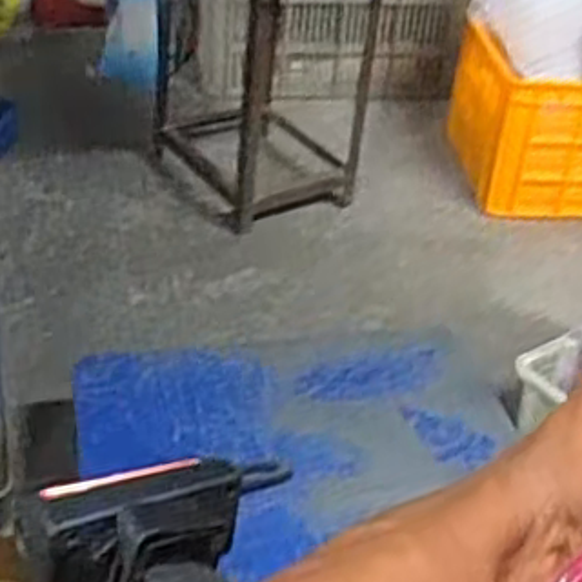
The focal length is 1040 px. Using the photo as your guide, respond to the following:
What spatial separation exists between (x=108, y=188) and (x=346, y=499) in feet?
2.821

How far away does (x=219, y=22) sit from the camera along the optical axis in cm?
198.0

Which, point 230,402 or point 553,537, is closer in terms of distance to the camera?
point 553,537

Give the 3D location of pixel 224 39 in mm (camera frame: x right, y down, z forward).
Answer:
(-130, -494, 2005)

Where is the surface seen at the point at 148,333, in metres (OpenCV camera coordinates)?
(-0.209, 0.062, 1.512)

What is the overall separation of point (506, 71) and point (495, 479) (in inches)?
56.11

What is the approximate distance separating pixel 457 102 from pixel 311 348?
0.720 meters

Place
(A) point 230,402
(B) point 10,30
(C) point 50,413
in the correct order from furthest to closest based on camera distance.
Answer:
(B) point 10,30, (C) point 50,413, (A) point 230,402

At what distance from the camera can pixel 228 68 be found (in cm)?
203.4

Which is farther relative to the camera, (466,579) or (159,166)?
(159,166)

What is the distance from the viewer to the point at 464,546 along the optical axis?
13.93 inches

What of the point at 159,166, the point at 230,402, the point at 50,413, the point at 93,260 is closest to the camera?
the point at 230,402

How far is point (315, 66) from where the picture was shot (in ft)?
6.713

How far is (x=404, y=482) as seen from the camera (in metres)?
1.122

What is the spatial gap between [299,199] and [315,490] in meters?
0.775

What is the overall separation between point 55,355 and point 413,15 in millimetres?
992

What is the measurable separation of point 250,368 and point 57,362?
32.2 centimetres

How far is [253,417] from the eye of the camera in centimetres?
119.6

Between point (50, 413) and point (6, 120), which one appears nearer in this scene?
point (50, 413)

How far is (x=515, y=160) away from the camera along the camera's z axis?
171.3cm

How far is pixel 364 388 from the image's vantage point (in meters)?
1.248

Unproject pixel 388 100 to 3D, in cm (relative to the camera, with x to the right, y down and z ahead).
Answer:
(18.8, -36.8, 199.5)

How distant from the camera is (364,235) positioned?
1.720 metres
